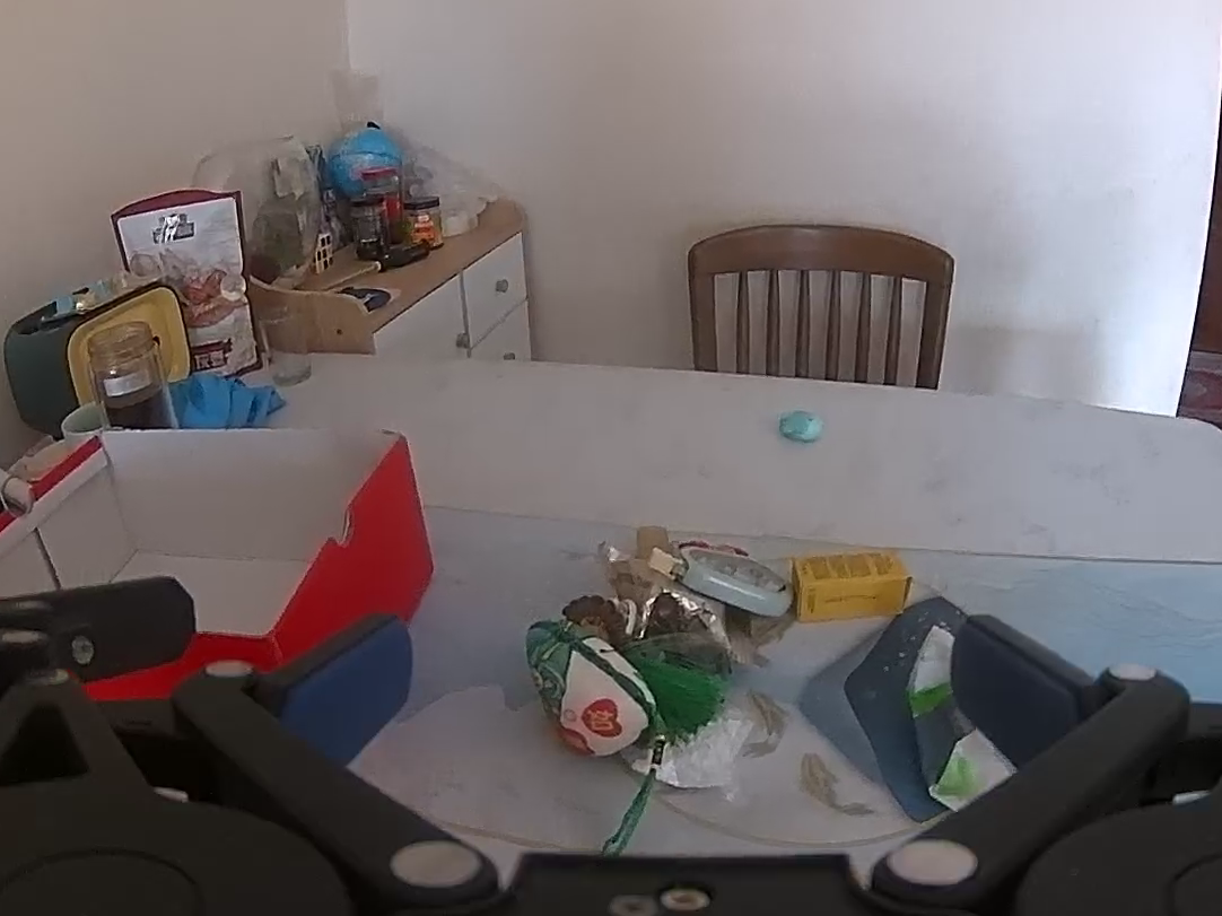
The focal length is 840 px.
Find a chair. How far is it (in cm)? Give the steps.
Location: (817, 305)
Opposite edges: (688, 291), (947, 312)
Size in pixels = sqrt((947 - 688)^2 + (312 - 291)^2) = 260 px
True size ≈ 43.8 cm
Distance from the camera = focal length * true size / size in pixels = 840 * 43.8 / 260 = 141.5 cm
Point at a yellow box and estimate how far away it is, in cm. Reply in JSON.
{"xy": [846, 583], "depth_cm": 50.7}
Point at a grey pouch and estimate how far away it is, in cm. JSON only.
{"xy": [887, 677], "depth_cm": 46.8}
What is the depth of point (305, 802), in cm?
6.1
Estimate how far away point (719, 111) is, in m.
1.376
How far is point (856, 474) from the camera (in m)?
0.686
